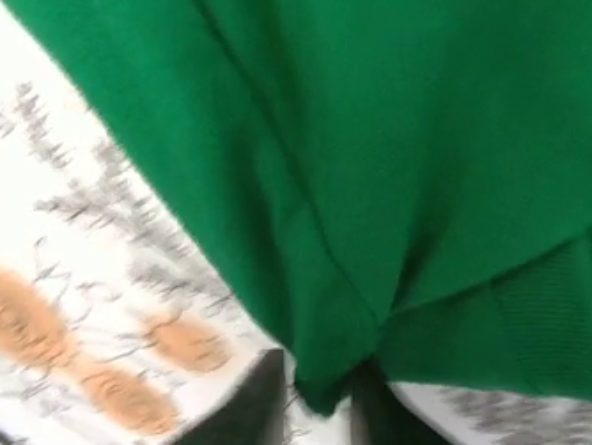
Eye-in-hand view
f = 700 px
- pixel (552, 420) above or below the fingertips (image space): Below.
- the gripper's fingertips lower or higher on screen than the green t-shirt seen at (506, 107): Lower.
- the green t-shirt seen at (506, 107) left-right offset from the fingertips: 30 mm right.
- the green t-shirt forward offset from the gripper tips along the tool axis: 5 mm.
